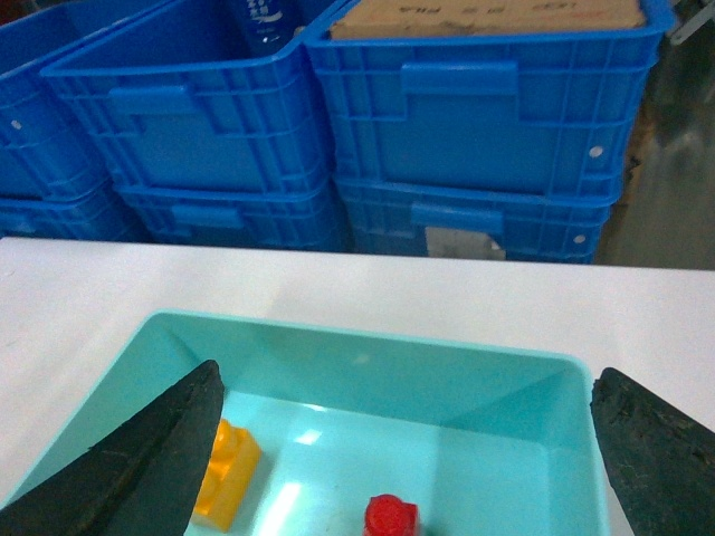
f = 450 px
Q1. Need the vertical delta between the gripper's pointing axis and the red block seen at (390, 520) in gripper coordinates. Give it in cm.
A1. Down by 18.1 centimetres

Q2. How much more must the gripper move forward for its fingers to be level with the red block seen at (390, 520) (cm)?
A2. 7.7 centimetres

